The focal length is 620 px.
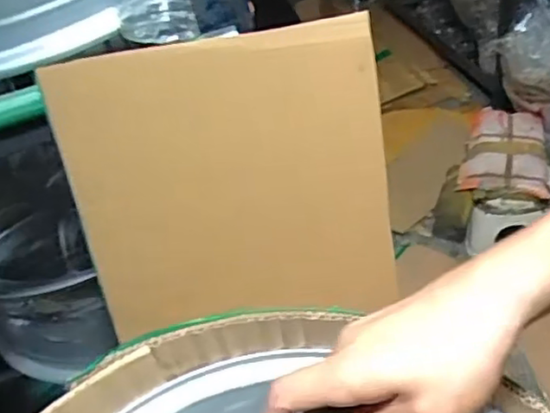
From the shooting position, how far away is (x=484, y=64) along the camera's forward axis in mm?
2311

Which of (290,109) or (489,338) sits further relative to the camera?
(290,109)

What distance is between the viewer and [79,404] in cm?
46.5

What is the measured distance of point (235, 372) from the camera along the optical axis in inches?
19.72

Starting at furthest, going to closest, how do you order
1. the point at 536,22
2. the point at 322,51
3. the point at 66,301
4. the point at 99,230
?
1. the point at 536,22
2. the point at 66,301
3. the point at 99,230
4. the point at 322,51

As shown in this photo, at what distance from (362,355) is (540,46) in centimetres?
147.5

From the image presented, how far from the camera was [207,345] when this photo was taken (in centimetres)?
50.4

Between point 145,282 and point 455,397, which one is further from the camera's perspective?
point 145,282

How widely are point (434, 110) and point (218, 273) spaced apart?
1.991 m

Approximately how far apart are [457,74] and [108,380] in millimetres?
2448

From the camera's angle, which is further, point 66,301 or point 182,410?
point 66,301

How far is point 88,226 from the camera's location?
549 mm

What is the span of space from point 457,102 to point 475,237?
924mm

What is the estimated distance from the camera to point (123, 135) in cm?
51.9

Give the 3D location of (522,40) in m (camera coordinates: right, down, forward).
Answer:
(0.657, -0.442, 1.574)

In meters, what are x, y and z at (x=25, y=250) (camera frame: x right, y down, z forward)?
(-0.337, 0.059, 0.889)

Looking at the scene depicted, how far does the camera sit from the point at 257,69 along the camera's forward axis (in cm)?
49.1

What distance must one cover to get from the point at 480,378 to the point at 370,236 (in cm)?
28.1

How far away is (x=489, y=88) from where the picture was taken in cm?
245.5

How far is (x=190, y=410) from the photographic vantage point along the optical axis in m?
0.498

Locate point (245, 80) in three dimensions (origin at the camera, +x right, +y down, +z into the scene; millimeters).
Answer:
(-23, -101, 496)

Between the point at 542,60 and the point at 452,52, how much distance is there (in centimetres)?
125.0

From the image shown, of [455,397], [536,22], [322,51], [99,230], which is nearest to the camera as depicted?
[455,397]
